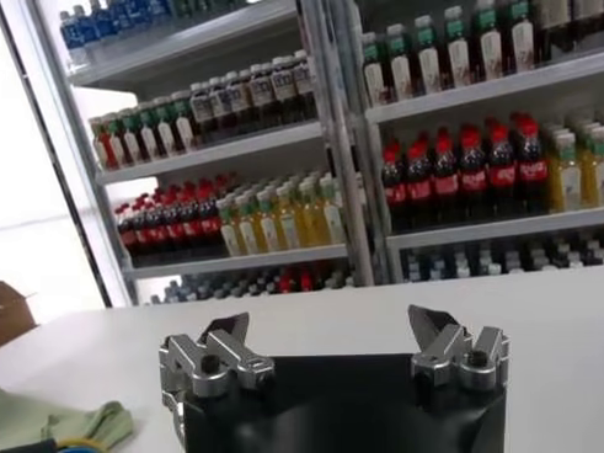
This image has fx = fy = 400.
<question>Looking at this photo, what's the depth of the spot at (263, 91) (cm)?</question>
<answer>approximately 110.4 centimetres</answer>
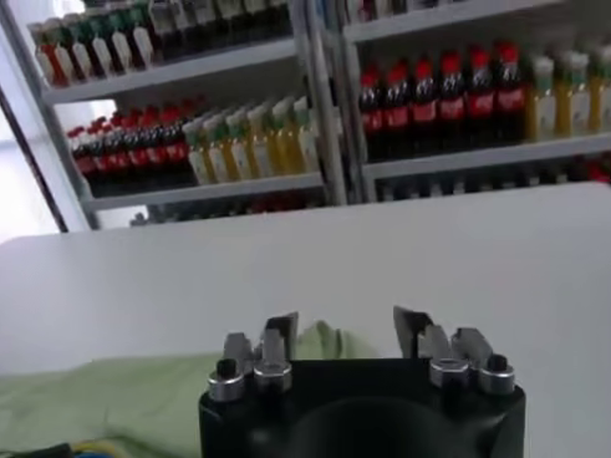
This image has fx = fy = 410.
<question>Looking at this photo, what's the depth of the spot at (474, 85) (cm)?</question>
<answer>approximately 96.7 centimetres</answer>
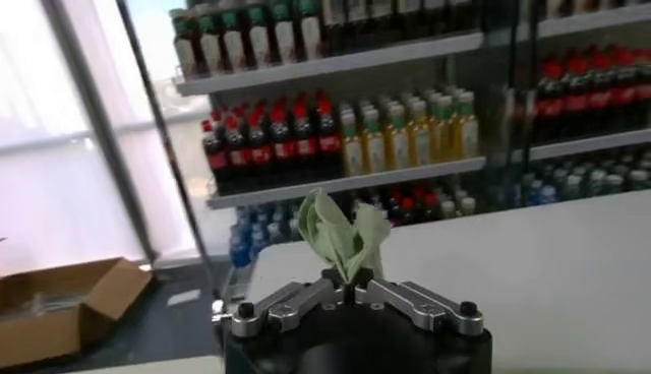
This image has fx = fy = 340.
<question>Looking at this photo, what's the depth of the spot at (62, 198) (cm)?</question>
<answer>approximately 160.4 centimetres</answer>
